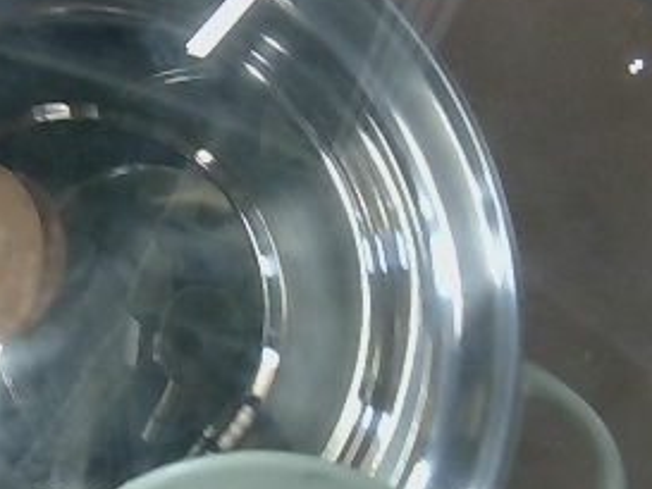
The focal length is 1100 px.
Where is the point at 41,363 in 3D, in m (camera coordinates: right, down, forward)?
(-0.067, 0.028, 0.256)

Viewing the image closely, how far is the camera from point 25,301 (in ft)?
0.819

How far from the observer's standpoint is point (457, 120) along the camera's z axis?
9.65 inches

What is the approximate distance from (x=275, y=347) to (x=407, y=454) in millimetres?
43

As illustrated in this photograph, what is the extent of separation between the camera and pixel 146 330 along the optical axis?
266mm

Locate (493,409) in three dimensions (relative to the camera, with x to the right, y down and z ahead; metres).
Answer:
(0.041, 0.041, 0.278)

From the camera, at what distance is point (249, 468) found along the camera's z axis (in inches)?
5.89

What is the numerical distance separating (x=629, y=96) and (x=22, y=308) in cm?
24.1

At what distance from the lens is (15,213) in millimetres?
243

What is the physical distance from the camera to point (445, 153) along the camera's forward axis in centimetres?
25.0

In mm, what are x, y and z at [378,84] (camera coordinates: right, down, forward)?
(11, -33, 238)

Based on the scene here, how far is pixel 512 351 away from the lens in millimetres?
276

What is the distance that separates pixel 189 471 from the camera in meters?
0.147

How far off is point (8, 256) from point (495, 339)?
0.119m

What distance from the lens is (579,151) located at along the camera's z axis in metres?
0.403
